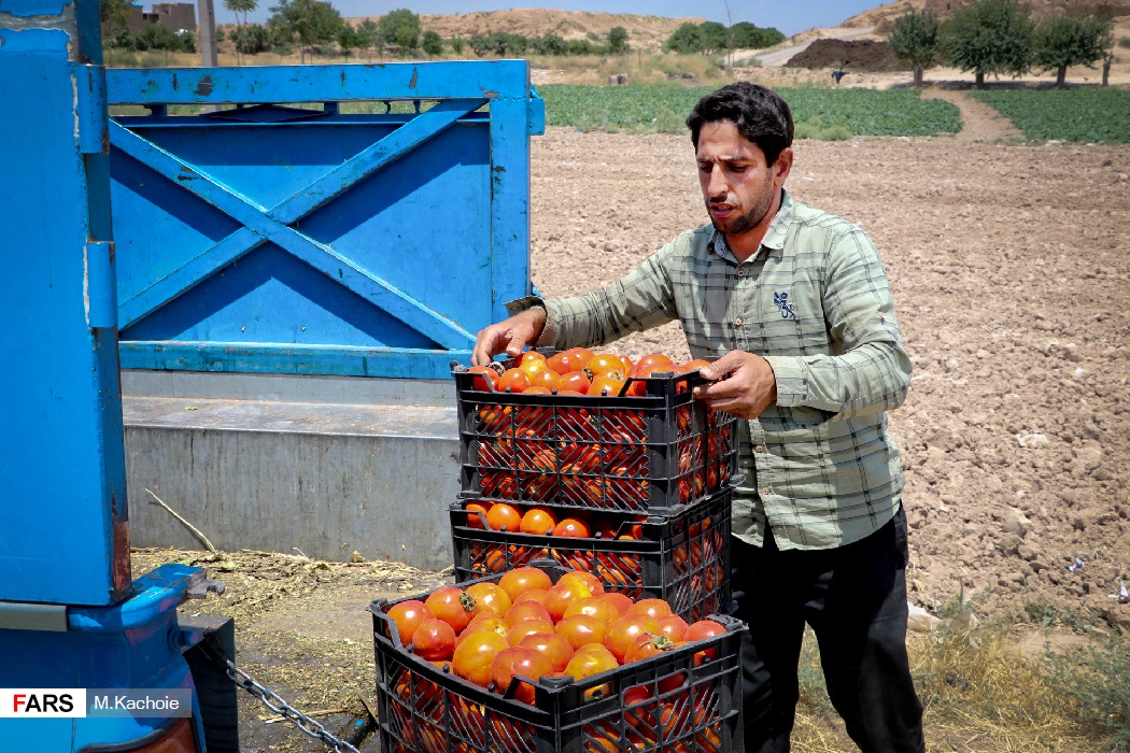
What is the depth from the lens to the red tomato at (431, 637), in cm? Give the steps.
Edge pixels: (411, 639), (455, 639)
Actual span parallel to the image plane ≈ 8.8 cm
Span in the image = 455 − 411 = 44 px
Focal length ≈ 1030 px
Distance = focal length × actual span ÷ span in the image = 1030 × 8.8 ÷ 44 = 206.0 cm
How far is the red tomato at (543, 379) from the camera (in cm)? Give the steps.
Edge pixels: (522, 392), (559, 375)
Actual span parallel to the image plane ≈ 10.3 cm
Span in the image = √((559 − 522)² + (392 − 375)²) = 41 px
Distance = focal length × actual span ÷ span in the image = 1030 × 10.3 ÷ 41 = 258.8 cm
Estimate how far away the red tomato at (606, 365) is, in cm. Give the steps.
Edge pixels: (584, 367), (626, 369)
Actual span parallel to the image plane ≈ 10.7 cm
Span in the image = √((626 − 584)² + (369 − 367)²) = 42 px
Distance = focal length × actual span ÷ span in the image = 1030 × 10.7 ÷ 42 = 262.4 cm
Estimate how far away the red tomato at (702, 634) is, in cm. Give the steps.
Edge pixels: (700, 620), (700, 664)
Actual span parallel to the image plane ≈ 8.6 cm
Span in the image = 664 − 620 = 44 px
Distance = focal length × actual span ÷ span in the image = 1030 × 8.6 ÷ 44 = 201.3 cm
